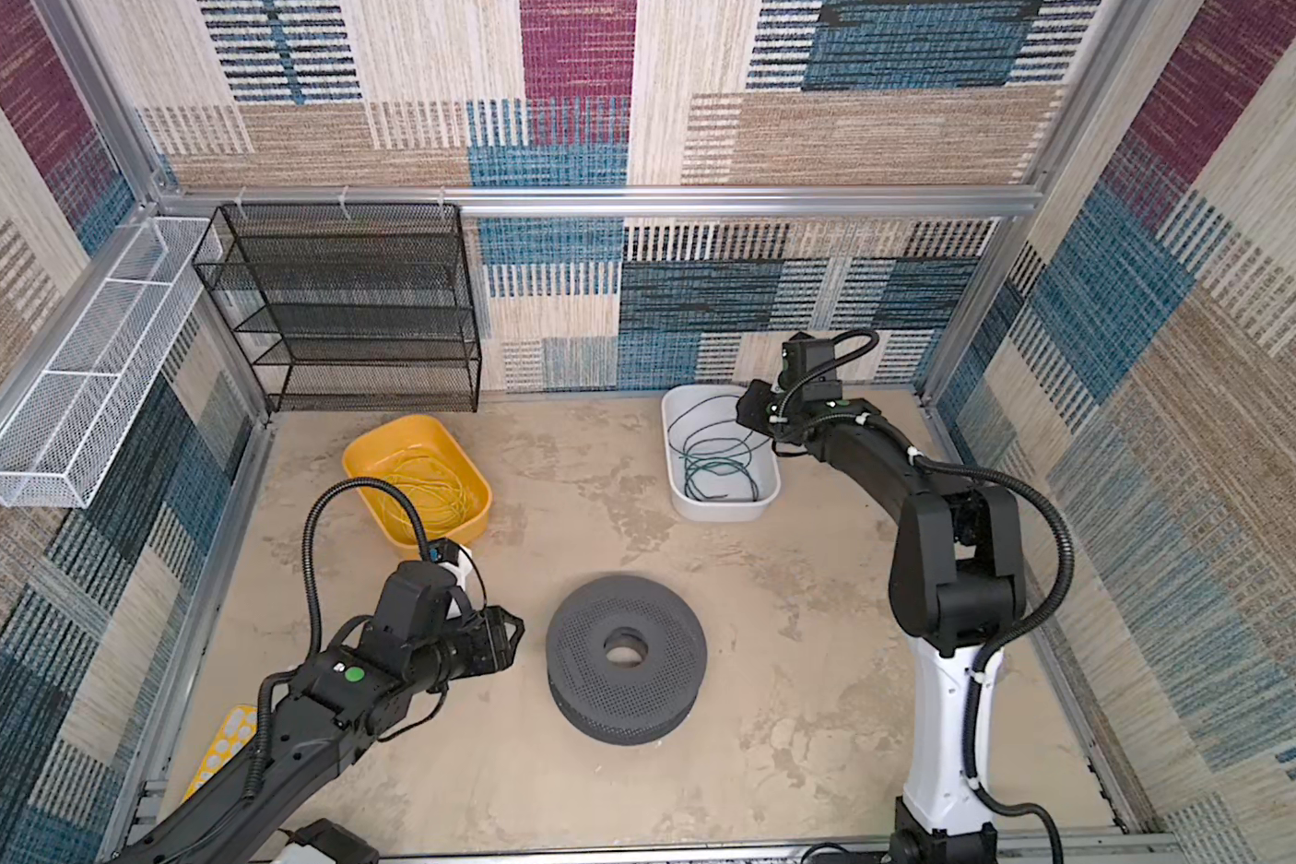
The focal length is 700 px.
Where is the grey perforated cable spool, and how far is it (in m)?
(613, 704), 0.813 m
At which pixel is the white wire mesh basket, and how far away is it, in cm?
(58, 444), 71.7 cm
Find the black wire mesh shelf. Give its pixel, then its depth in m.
(334, 308), 1.126 m
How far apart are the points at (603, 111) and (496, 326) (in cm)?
38.9
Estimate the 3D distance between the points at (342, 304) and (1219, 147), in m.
1.109
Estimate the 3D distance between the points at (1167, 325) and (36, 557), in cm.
125.9
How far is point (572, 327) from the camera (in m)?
1.175
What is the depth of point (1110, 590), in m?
0.876
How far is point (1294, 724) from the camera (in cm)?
65.4
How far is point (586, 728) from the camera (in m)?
0.860
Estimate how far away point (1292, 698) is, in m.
0.650
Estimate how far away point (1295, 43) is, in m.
0.640
